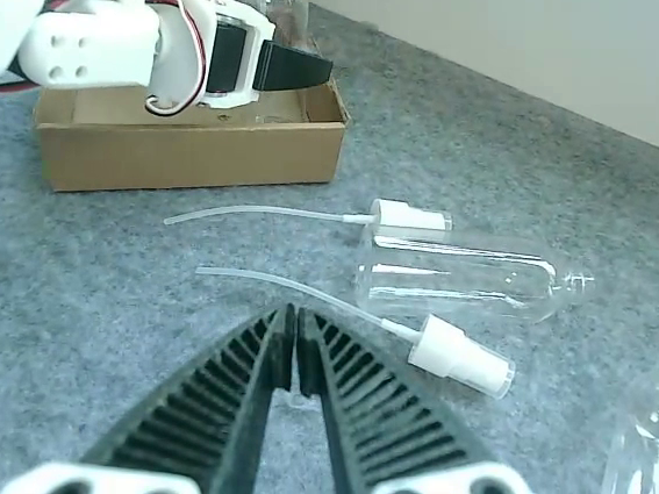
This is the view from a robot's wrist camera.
Prompt: Need the bottle at pixel (420, 273)'s length. (in millimetres) Roughly is fine. Answer in a sentence.
Response: The true length of the bottle at pixel (420, 273), not its pixel size, is 130mm.

Prompt: please estimate depth for the bottle at pixel (420, 273)
(in millimetres) Roughly is fine. Answer in a sentence.
Response: From the viewpoint of this photo, the bottle at pixel (420, 273) is 269mm away.

Prompt: What is the Euclidean distance between the cardboard box at pixel (100, 141) and the bottle at pixel (420, 273)? (in millimetres) Roughly is fine. Answer in a sentence.
Response: Measured in 3D, the distance from the cardboard box at pixel (100, 141) to the bottle at pixel (420, 273) is 170mm.

